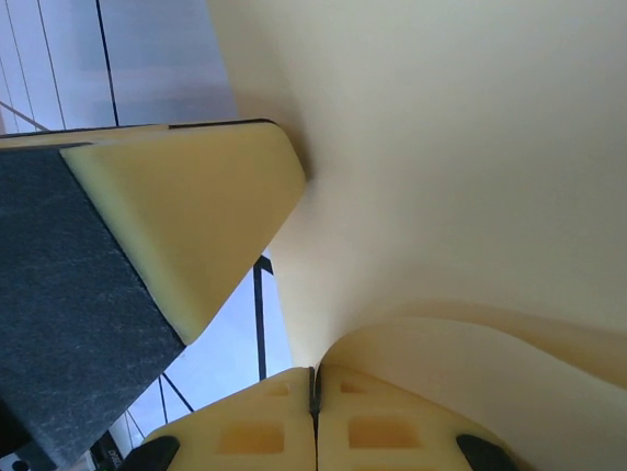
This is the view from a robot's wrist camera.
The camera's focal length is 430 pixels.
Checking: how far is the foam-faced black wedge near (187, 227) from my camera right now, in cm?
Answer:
6.8 cm or so.
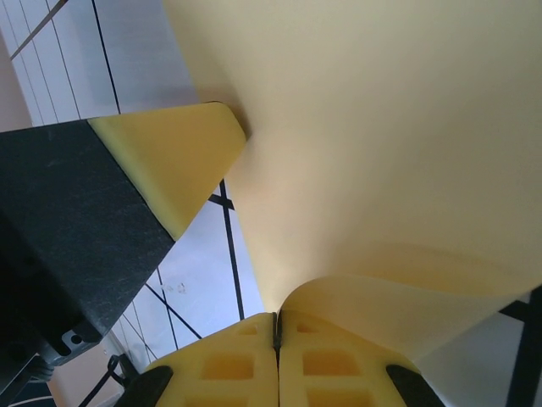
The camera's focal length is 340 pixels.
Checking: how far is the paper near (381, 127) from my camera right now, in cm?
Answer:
7.1 cm or so.
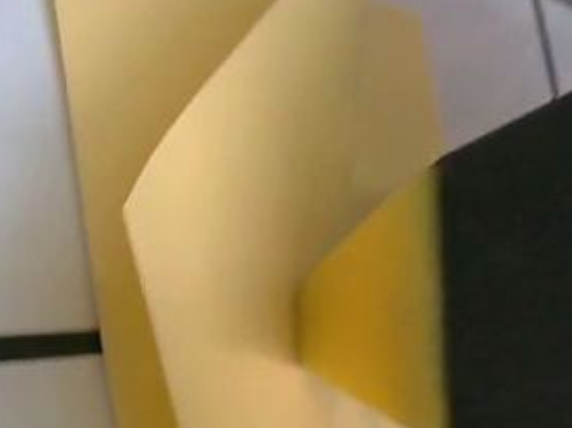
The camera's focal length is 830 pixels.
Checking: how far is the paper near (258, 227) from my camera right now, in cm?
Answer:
15.1 cm or so.
